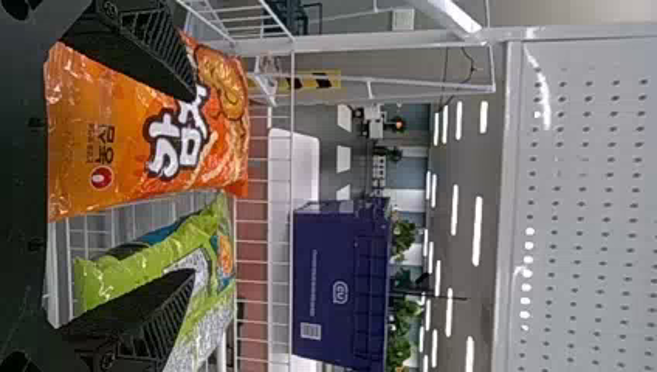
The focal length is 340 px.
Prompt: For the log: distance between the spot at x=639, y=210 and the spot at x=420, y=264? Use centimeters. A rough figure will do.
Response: 729 cm

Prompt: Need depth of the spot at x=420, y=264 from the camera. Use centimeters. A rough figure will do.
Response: 724 cm

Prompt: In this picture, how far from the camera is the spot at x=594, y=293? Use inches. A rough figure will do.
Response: 14 in

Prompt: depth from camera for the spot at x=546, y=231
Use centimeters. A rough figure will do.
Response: 37 cm

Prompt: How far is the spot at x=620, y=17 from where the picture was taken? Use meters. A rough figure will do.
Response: 1.69 m

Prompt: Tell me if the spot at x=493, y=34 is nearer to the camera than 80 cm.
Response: yep

